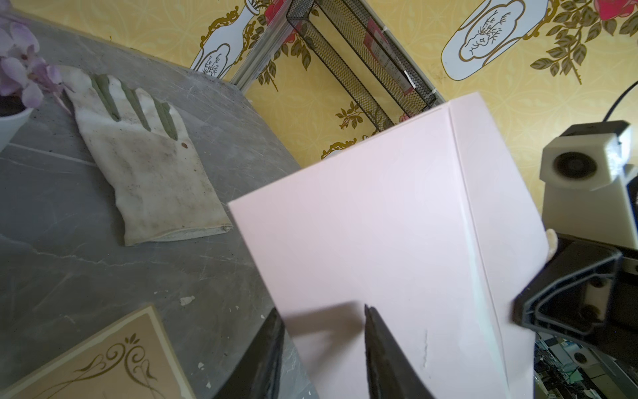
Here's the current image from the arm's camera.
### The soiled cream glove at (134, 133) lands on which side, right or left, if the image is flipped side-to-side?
right

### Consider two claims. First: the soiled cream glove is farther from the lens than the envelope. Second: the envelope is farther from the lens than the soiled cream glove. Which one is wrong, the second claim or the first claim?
the second claim

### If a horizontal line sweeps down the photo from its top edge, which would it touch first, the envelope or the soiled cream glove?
the soiled cream glove

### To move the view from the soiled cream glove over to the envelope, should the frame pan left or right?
right

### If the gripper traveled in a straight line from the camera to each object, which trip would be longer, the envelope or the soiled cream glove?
the soiled cream glove

